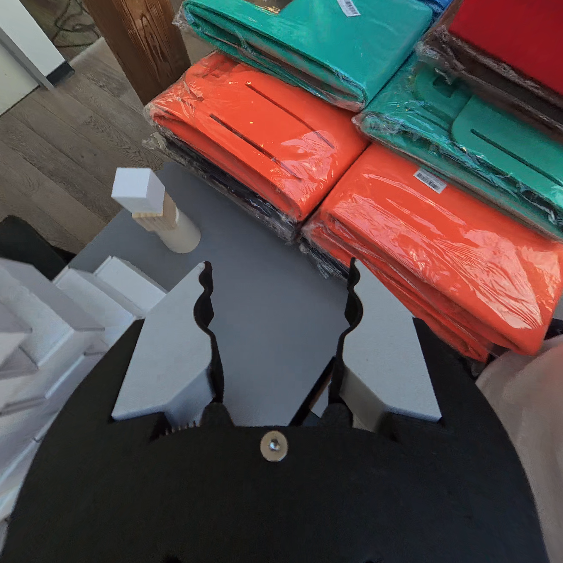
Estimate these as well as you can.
which is nearer, pixel [330, 59] or pixel [124, 10]
pixel [330, 59]
What's the distance to pixel [368, 359] from the camera position? Give it in inches.
2.9
How far is pixel [463, 193] from me, looking through this camera? Give it in inches.
14.4
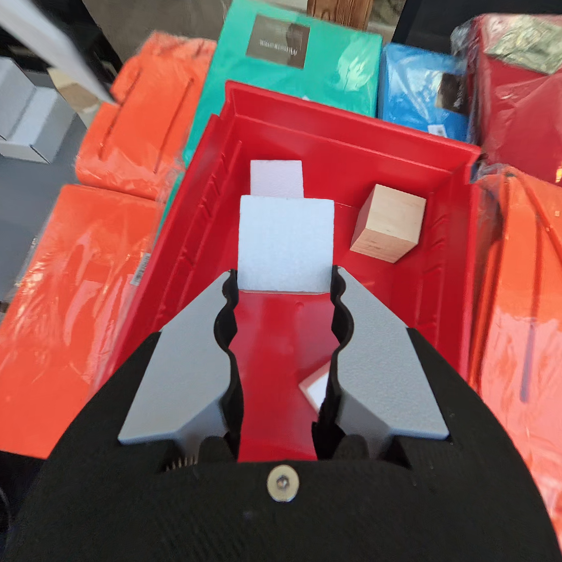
which is nearer, pixel [483, 162] or pixel [319, 368]
pixel [319, 368]
What's the distance to pixel [552, 64] from the camera position? Give it in inches.
15.0
How far is pixel [528, 512] from me, looking through this camera? Give it in inches.
1.8
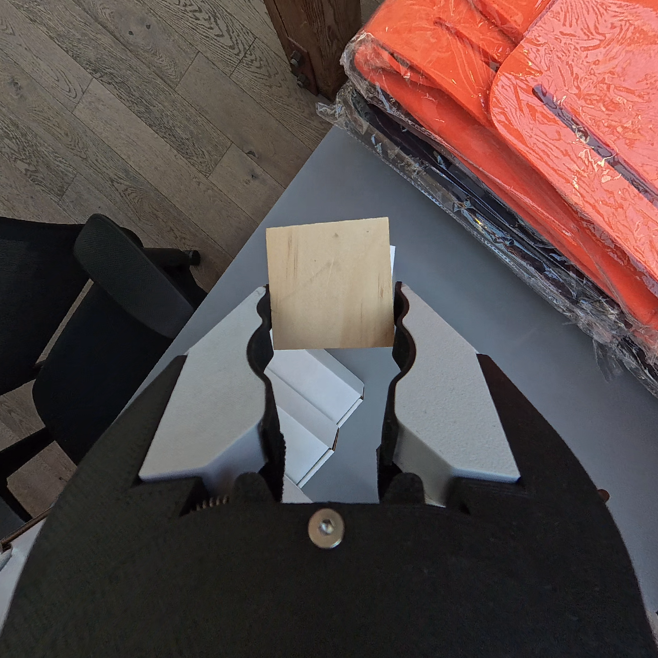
which is nearer, pixel [112, 474] or pixel [623, 153]
pixel [112, 474]
What's the distance to pixel [535, 278] from the camera position? Give it in inches.
11.1
How far is pixel [32, 66] from me, looking through this camera? Give it in inches.
47.2
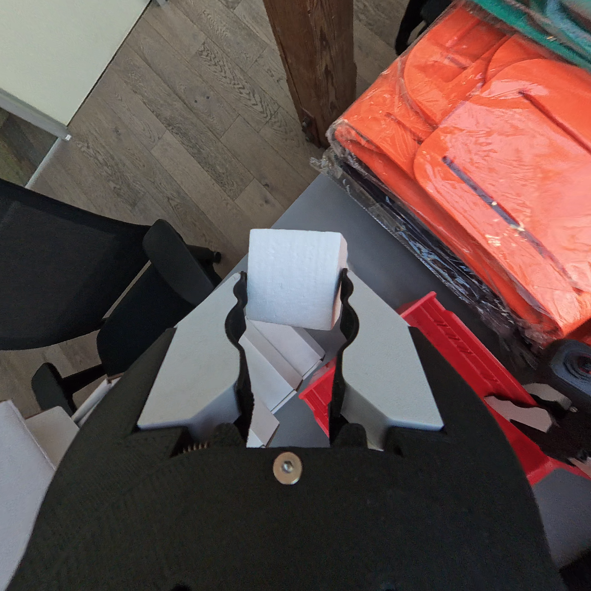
which is nearer, pixel [305, 443] or pixel [367, 292]
pixel [367, 292]
What's the distance to pixel [127, 220] from the camera position? Give it in inches.
58.1
How far is pixel [365, 78] from me, looking through this camera? Give it in inches.
44.7
